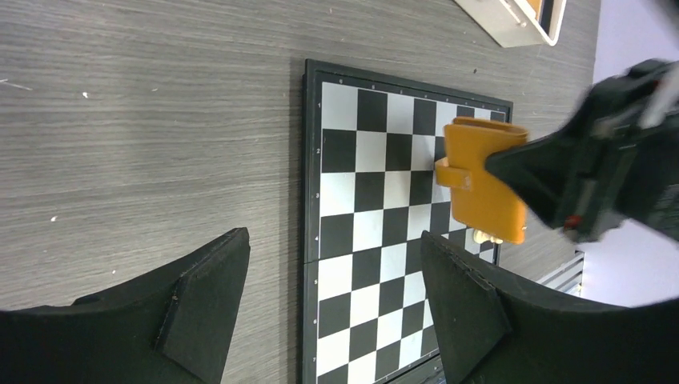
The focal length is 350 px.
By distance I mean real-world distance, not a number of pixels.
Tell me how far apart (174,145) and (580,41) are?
2.288 ft

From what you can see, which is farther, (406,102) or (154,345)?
(406,102)

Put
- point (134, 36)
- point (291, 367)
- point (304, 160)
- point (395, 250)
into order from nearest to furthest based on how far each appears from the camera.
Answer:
point (134, 36) → point (304, 160) → point (291, 367) → point (395, 250)

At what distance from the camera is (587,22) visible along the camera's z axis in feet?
2.017

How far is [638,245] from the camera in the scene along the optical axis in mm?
668

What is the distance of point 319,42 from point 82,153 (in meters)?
0.189

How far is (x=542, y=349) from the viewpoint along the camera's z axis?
0.061m

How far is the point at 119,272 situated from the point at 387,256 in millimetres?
222

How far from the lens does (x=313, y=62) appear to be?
0.855 ft

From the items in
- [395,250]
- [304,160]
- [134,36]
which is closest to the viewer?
[134,36]

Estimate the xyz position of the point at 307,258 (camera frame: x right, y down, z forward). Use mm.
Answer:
(-26, 52, 280)

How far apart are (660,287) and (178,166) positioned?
0.857 metres

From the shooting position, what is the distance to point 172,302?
8.1 centimetres

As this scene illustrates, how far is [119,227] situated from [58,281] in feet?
0.139

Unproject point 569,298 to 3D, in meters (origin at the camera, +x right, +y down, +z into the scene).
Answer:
(0.052, 0.024, 0.077)

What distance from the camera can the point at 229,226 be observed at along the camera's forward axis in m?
0.258

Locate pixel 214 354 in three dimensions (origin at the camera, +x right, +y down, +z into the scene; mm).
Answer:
(-40, 51, 109)

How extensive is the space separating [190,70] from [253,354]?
22.3cm

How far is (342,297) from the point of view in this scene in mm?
308

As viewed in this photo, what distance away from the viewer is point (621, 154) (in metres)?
0.173

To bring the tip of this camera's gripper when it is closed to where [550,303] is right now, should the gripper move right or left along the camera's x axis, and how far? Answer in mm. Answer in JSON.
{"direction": "right", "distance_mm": 45}

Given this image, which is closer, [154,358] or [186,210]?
[154,358]

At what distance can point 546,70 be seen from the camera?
54.1 cm

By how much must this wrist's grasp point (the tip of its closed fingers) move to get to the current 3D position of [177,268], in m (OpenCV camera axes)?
(-0.043, 0.003, -0.052)

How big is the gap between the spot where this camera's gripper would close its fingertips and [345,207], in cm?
14.8

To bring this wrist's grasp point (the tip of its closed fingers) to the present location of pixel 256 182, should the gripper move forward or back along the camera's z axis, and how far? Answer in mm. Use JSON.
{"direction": "forward", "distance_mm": 118}
